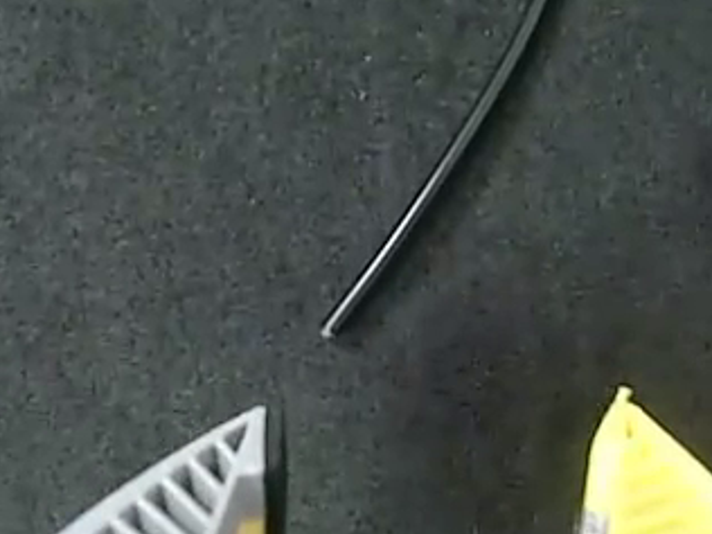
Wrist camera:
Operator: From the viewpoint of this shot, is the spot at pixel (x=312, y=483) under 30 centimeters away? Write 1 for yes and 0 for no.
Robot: 1
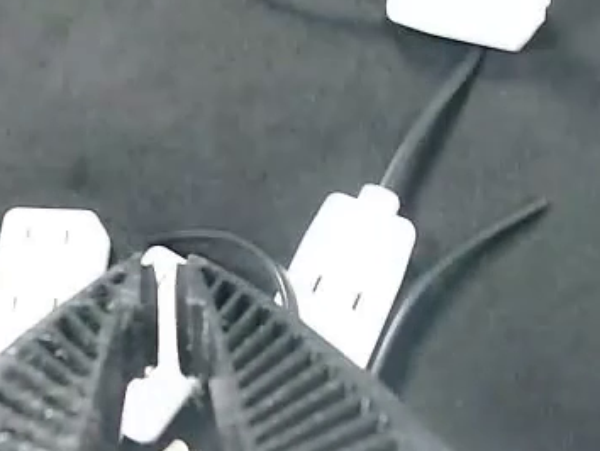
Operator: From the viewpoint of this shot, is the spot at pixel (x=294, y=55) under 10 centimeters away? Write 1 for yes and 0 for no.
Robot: 0
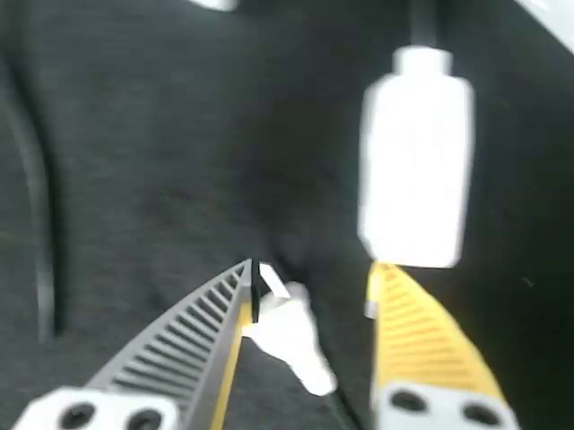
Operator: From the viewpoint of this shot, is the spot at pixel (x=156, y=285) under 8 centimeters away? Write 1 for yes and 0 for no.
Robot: 0
